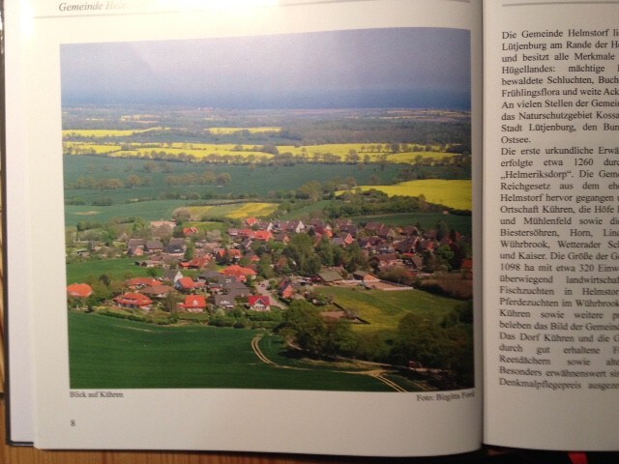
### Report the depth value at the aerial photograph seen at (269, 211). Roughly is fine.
The aerial photograph seen at (269, 211) appears at a camera distance of 30 cm.

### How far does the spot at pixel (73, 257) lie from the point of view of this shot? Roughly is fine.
The distance from the camera to the spot at pixel (73, 257) is 30 cm.

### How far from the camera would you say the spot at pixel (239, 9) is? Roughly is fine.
In this image, the depth of the spot at pixel (239, 9) is roughly 29 cm.

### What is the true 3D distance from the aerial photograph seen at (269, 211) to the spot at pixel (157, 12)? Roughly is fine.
The distance of the aerial photograph seen at (269, 211) from the spot at pixel (157, 12) is about 10 cm.

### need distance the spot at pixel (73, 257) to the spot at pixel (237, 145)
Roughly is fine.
In the real scene, the spot at pixel (73, 257) and the spot at pixel (237, 145) are separated by 9 cm, point to point.

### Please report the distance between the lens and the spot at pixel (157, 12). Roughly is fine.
Looking through the camera, the spot at pixel (157, 12) is about 29 cm away.

